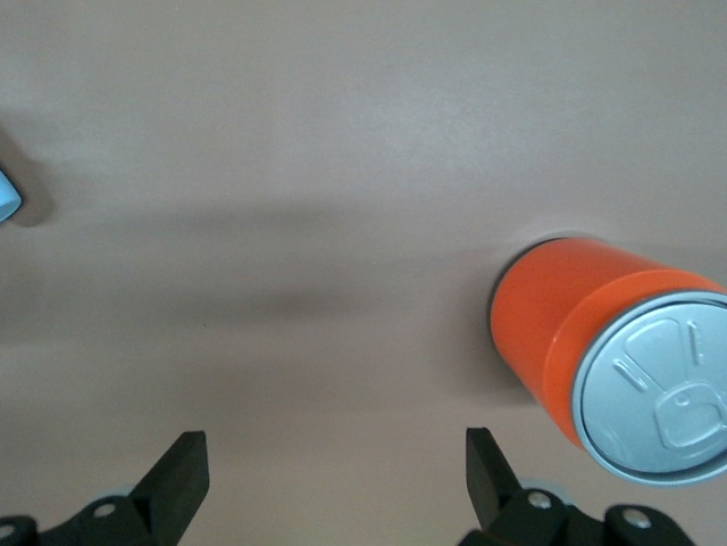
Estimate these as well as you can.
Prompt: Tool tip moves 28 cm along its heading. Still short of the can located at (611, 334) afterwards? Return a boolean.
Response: false

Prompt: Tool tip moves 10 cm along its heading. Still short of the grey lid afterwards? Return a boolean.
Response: true

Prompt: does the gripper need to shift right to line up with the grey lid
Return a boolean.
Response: true

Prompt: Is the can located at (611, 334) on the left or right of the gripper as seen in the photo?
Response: Pretty sure it's right.

